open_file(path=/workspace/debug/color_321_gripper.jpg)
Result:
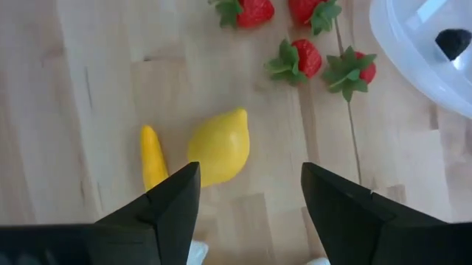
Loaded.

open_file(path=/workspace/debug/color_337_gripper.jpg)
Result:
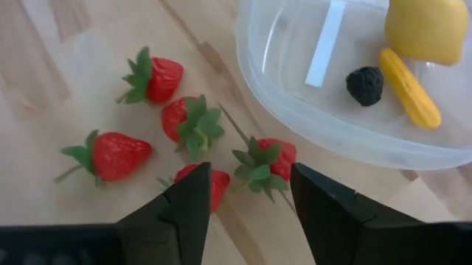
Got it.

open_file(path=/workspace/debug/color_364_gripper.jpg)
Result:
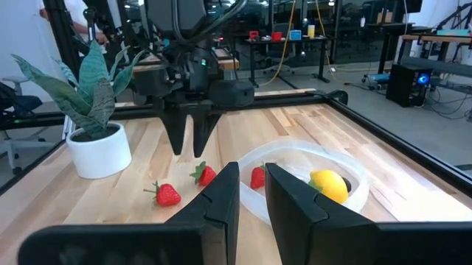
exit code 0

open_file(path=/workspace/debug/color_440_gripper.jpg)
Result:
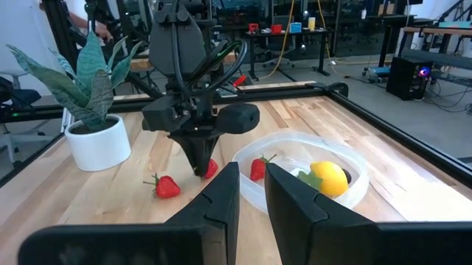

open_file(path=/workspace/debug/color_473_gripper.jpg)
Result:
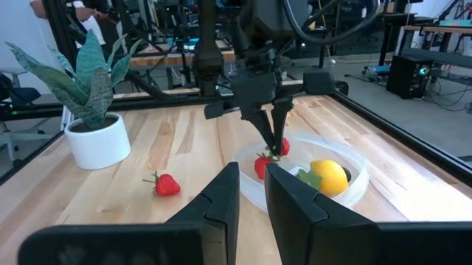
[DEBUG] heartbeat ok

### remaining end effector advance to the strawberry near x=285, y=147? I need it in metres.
Close to 0.244 metres.

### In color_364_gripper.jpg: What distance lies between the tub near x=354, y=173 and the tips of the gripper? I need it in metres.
Close to 0.285 metres.

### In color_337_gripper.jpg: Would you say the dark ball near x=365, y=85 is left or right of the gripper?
Right, that's it.

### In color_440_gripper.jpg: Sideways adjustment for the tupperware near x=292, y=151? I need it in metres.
It's 0.091 metres to the right.

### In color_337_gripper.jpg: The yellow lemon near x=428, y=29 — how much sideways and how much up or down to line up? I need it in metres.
Adjust 0.116 metres to the right and 0.064 metres up.

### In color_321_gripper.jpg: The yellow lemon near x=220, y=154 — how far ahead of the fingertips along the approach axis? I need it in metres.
Roughly 0.048 metres.

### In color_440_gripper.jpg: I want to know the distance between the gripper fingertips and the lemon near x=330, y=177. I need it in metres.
0.241 metres in a straight line.

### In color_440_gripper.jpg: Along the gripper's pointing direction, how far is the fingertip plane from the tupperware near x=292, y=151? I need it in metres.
About 0.295 metres, forward only.

